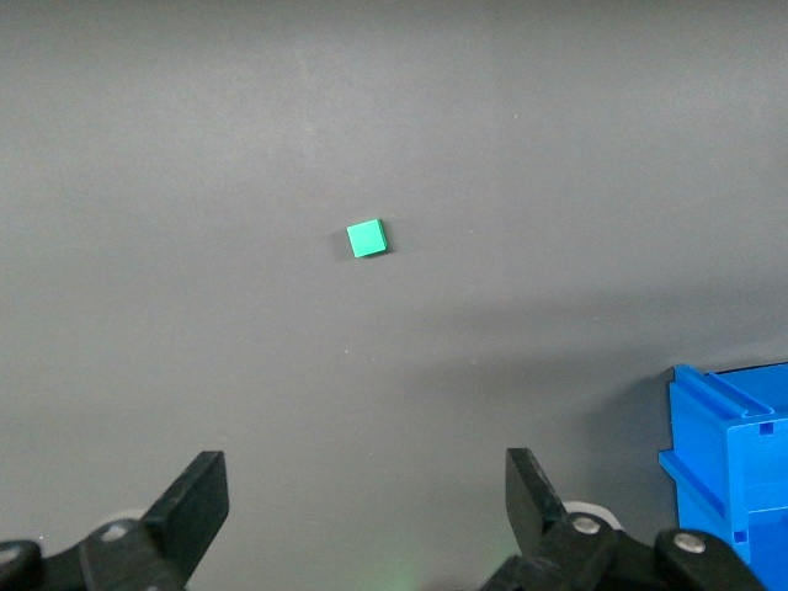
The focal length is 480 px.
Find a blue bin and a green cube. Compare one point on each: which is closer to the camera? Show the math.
Blue bin: pixel (727, 462), depth ~ 46.2 cm
Green cube: pixel (367, 239), depth ~ 53.5 cm
Comparison: 46.2 < 53.5
Answer: blue bin
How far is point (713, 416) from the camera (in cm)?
48.9
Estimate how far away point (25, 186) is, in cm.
56.9
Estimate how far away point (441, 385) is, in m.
0.608
